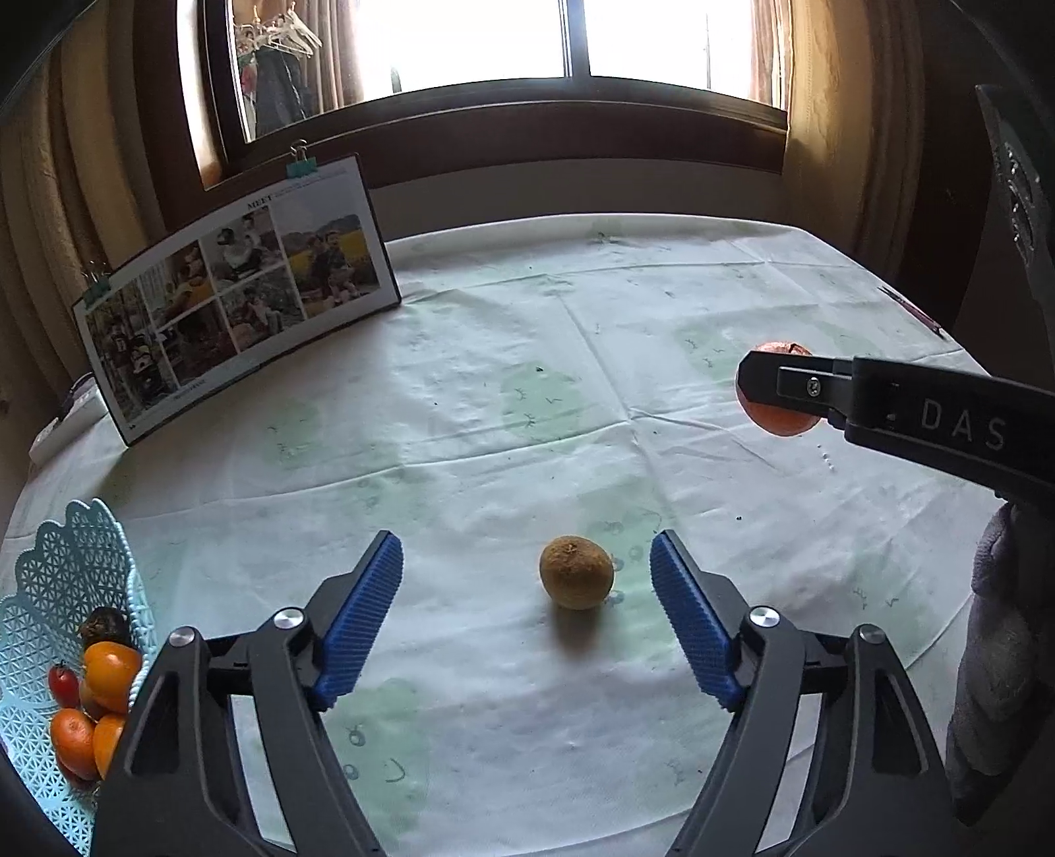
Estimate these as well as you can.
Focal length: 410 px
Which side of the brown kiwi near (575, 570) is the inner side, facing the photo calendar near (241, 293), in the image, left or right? Left
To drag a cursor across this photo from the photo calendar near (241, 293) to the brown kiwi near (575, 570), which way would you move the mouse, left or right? Right
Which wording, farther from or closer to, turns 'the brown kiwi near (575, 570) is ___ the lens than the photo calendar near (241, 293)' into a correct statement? Closer to
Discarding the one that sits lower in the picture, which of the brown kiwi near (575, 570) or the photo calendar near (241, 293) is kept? The photo calendar
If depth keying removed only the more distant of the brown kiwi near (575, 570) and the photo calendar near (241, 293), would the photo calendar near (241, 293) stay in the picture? No
